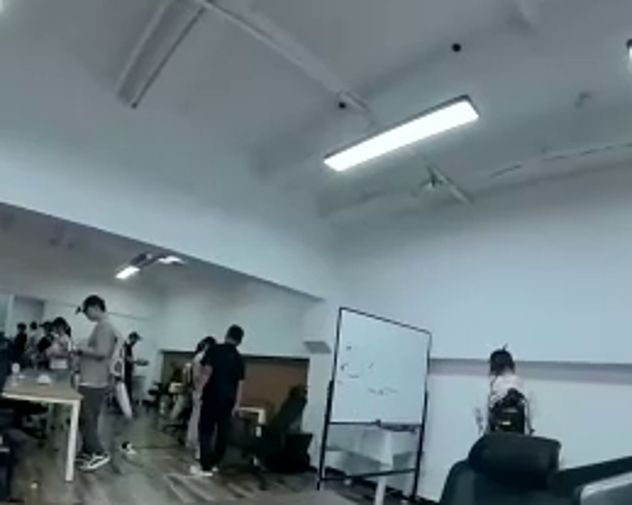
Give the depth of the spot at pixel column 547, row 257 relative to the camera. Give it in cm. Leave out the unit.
307.4

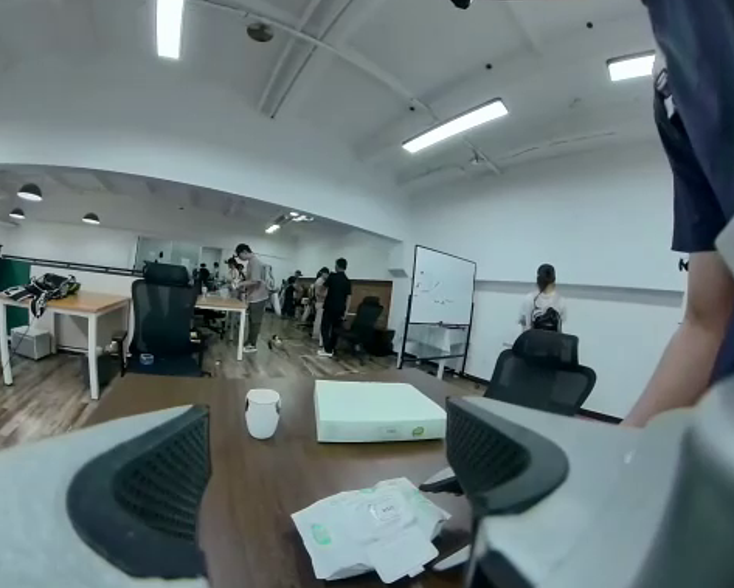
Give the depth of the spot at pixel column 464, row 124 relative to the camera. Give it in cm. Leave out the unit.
197.8

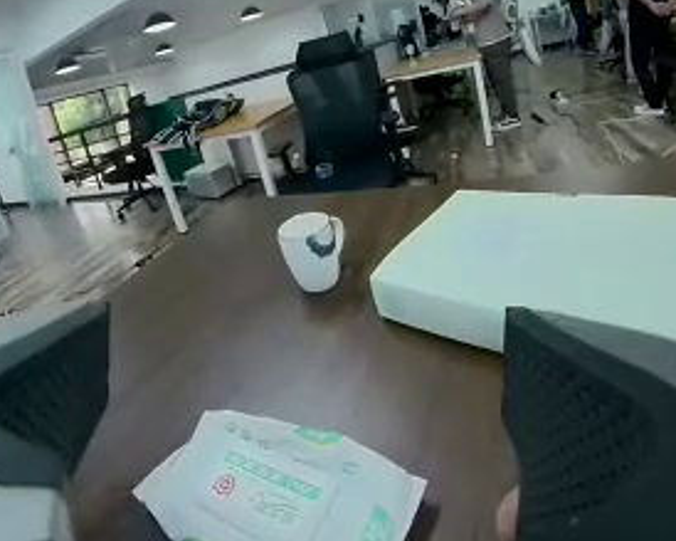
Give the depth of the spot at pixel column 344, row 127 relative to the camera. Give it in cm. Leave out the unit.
188.0

